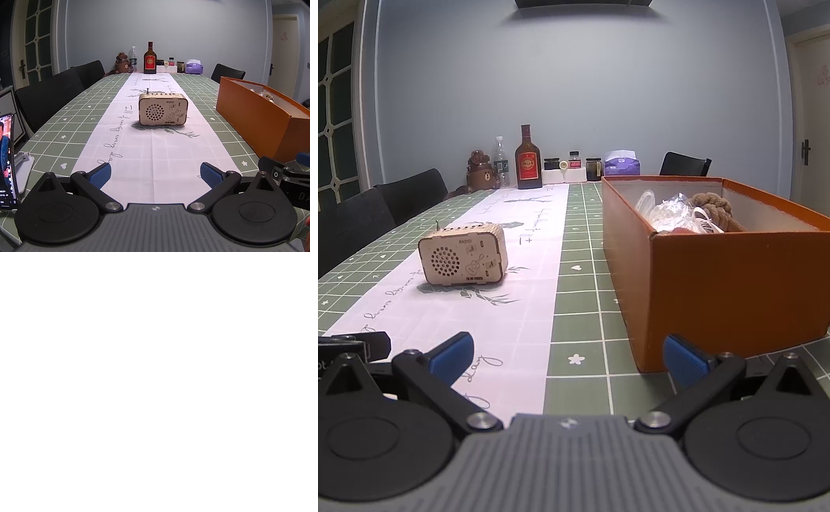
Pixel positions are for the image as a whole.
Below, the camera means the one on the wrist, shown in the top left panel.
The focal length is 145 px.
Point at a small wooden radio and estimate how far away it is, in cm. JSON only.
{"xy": [163, 109], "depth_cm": 33.3}
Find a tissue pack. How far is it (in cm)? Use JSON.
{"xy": [193, 67], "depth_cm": 110.1}
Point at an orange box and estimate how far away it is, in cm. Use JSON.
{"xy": [258, 118], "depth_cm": 25.7}
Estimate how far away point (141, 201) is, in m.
0.180
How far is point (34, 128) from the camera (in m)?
0.324
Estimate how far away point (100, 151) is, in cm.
26.6
